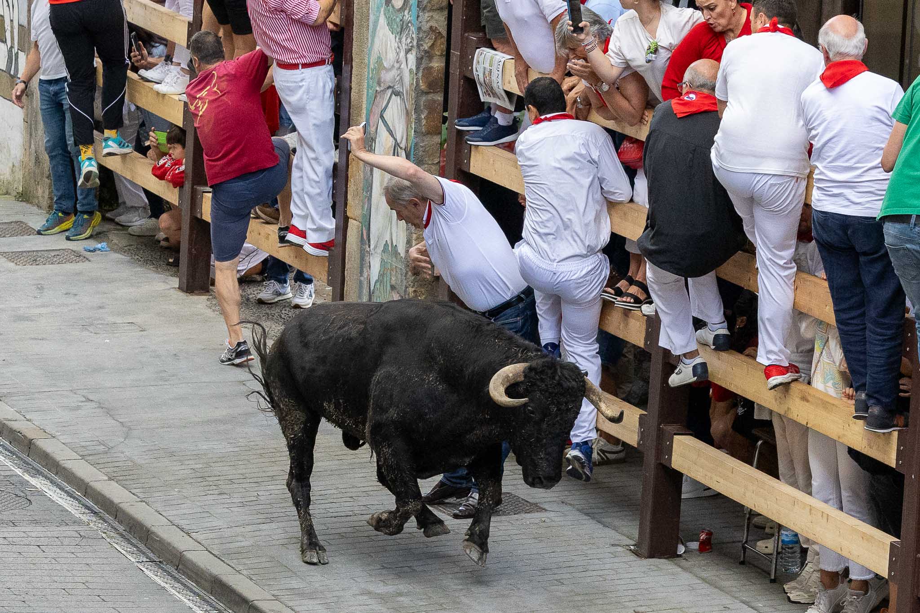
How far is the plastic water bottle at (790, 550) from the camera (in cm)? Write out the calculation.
Edge pixels: (789, 528), (788, 573)
True size ≈ 27.0 cm
Size in the image = √((789 − 788)² + (573 − 528)²) = 45 px
Focal length ≈ 2830 px
Distance = focal length × true size ÷ size in the image = 2830 × 27.0 ÷ 45 = 1698.0 cm
